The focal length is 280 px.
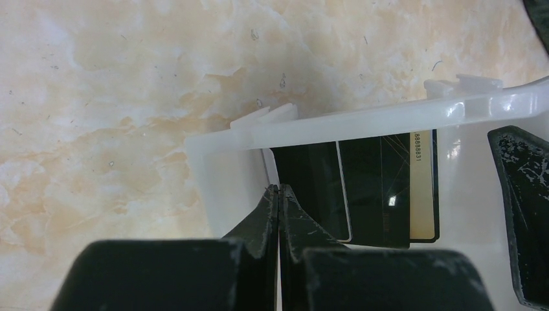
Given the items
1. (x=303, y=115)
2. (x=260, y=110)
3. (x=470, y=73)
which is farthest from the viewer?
(x=470, y=73)

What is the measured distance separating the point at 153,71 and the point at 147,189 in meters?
0.073

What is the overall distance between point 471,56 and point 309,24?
22.8cm

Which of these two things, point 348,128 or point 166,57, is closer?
point 348,128

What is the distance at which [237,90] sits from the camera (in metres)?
0.194

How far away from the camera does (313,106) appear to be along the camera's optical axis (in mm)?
226

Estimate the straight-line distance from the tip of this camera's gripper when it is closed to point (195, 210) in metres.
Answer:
0.074

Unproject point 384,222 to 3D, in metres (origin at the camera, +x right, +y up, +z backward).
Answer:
(0.064, -0.041, -0.170)

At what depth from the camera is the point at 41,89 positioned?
144mm

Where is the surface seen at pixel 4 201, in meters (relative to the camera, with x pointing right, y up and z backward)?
(-0.142, -0.024, -0.143)

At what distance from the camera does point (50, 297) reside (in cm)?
15.8

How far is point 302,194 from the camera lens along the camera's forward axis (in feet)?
0.593

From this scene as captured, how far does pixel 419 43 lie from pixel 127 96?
267 mm

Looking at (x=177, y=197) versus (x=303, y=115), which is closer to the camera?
(x=177, y=197)

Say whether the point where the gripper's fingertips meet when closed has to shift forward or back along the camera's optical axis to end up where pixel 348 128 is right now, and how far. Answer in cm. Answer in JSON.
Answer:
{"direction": "back", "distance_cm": 3.9}

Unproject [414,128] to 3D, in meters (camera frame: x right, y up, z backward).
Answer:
(0.050, 0.010, -0.103)

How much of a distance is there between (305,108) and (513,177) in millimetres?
137

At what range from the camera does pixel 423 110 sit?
0.101 metres

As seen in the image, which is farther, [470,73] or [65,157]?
[470,73]

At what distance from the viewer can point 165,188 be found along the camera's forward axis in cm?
18.0

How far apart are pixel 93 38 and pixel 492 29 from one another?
41.3 cm

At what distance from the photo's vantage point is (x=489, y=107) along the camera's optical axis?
94 millimetres

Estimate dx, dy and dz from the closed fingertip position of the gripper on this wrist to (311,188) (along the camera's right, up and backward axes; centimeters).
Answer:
(2.0, -0.2, -3.0)

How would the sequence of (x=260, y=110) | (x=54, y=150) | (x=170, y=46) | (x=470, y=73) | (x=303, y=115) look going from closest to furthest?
(x=54, y=150) < (x=170, y=46) < (x=260, y=110) < (x=303, y=115) < (x=470, y=73)

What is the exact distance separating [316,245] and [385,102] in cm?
22.0

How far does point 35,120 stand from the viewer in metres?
0.144

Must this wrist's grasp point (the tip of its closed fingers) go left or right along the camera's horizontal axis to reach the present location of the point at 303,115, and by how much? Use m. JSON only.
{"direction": "right", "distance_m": 0.020}
